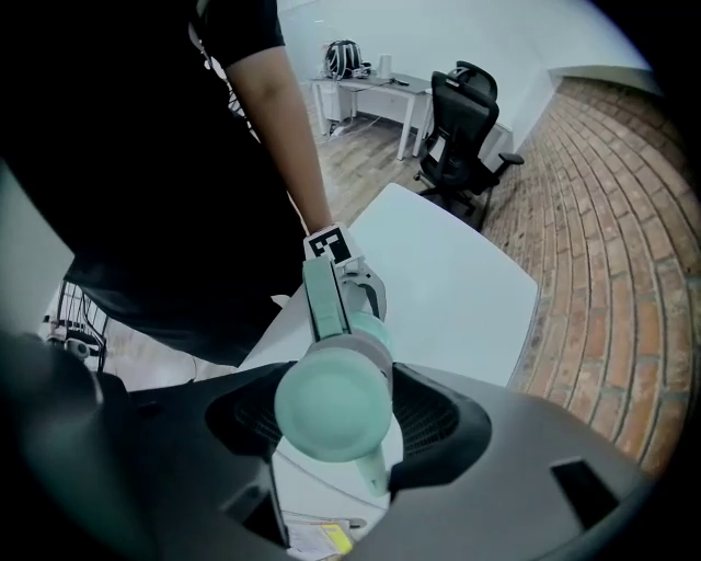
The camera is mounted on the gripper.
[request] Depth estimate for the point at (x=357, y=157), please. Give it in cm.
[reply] 160.9 cm
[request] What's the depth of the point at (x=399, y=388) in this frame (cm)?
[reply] 8.0 cm
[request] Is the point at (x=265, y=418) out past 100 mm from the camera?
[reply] no
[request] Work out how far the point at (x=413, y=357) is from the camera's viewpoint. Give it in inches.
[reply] 13.4 in
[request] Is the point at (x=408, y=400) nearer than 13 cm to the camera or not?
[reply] yes
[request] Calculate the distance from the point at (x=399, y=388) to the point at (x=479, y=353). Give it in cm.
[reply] 40.6 cm
